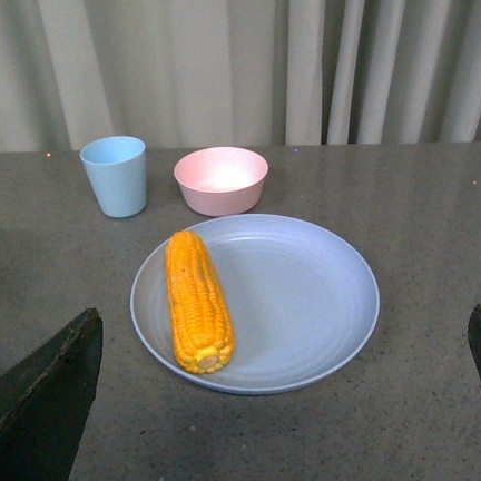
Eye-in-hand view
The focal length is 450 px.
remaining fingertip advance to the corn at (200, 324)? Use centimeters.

roughly 17.8 cm

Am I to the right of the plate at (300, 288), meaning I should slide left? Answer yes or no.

no

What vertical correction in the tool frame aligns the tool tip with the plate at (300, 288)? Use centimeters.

20.3 cm down

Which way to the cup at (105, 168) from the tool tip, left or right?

left

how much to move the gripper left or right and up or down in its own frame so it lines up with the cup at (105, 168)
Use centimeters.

16.8 cm left; 12.9 cm down

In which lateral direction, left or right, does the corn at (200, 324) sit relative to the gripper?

left

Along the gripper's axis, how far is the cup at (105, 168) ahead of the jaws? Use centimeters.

roughly 38.0 cm

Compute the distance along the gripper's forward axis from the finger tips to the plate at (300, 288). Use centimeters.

roughly 26.1 cm

